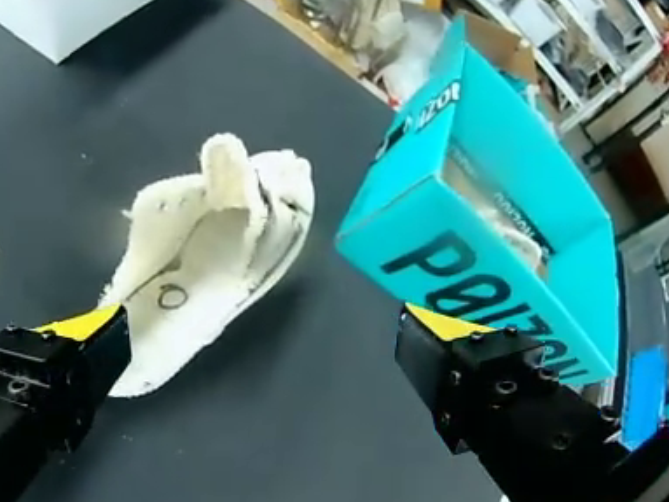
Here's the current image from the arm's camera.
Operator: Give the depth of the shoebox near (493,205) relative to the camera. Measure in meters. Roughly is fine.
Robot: 0.56 meters.
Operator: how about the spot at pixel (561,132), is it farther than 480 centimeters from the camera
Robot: No.
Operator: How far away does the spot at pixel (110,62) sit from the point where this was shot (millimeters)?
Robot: 316 millimeters.
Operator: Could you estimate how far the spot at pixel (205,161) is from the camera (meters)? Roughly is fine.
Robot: 0.23 meters.
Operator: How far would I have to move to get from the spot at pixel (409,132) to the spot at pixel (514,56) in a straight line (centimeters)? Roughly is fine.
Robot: 153 centimeters.
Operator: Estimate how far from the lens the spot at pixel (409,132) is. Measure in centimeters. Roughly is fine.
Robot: 39 centimeters.
